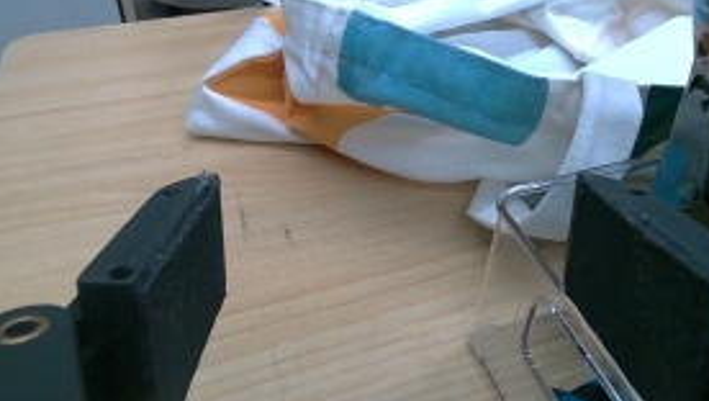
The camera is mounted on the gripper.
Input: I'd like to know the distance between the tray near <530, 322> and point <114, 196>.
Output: About 0.223 metres apart.
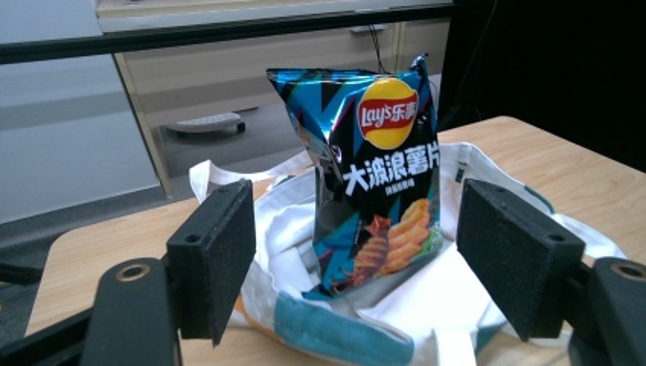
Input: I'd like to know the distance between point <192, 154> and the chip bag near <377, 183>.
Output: About 1.603 metres apart.
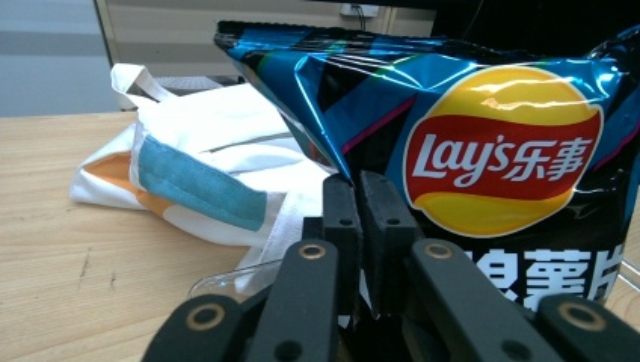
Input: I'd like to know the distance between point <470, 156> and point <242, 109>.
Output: About 0.307 metres apart.
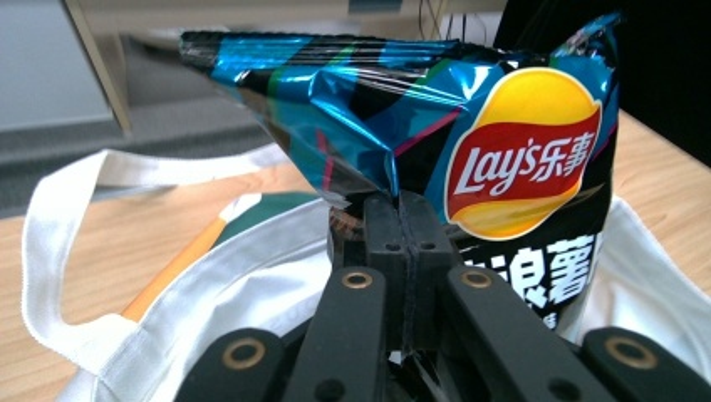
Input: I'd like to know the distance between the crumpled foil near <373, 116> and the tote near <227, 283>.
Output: About 0.143 metres apart.
